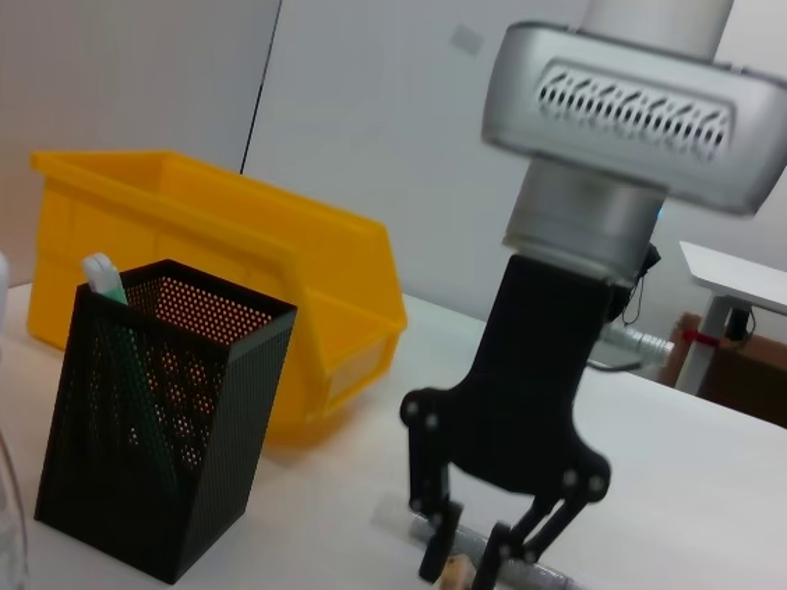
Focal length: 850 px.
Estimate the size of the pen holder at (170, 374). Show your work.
Physical size ~ 13.1 cm
Opposite edges: (120, 560), (195, 269)
Size in the image = sqrt((195 - 120)**2 + (560 - 269)**2) = 301 px
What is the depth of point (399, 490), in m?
0.476
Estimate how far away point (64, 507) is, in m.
0.361
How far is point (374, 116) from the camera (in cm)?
89.9
